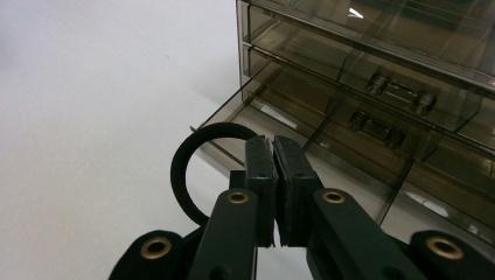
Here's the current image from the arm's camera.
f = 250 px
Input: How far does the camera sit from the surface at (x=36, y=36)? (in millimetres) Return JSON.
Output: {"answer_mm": 331}
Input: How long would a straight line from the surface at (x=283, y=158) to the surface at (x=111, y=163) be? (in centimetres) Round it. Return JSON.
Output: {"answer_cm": 18}
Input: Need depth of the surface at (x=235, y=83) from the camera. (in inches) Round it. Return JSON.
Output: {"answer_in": 11}
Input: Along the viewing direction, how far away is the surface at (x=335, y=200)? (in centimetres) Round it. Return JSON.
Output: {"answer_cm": 7}
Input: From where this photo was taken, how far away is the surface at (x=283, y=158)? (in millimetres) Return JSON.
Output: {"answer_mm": 89}
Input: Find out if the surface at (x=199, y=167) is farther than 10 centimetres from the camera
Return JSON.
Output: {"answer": true}
